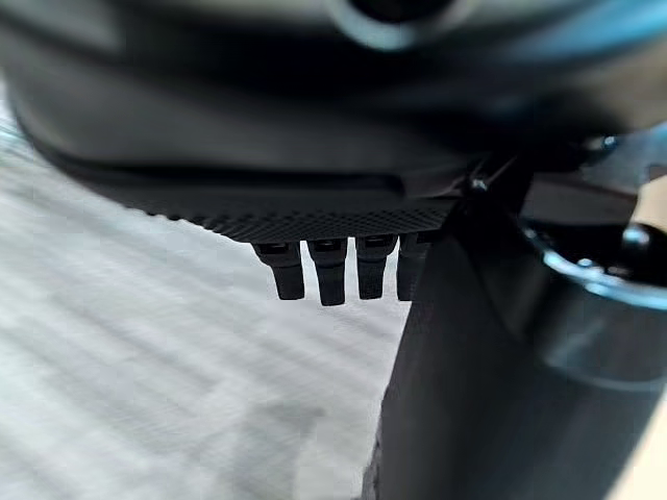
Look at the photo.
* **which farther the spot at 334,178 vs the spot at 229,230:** the spot at 229,230
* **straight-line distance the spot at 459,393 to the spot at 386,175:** 2 in
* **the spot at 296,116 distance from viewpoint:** 2 in
